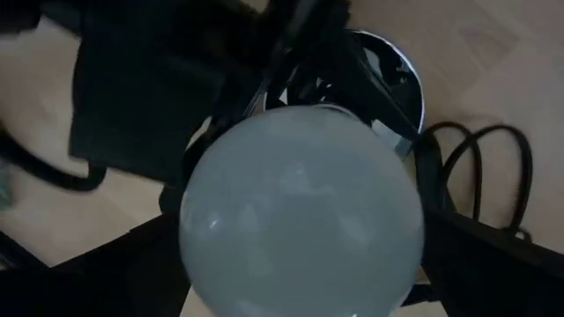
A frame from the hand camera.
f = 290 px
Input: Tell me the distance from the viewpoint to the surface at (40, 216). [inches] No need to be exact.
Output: 13 inches
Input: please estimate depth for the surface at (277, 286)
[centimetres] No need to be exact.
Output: 6 centimetres
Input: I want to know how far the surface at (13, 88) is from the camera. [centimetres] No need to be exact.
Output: 27 centimetres
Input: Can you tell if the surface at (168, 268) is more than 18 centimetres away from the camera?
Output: No
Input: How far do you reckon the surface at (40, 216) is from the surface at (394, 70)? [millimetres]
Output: 406 millimetres
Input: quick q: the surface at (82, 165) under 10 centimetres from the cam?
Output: No
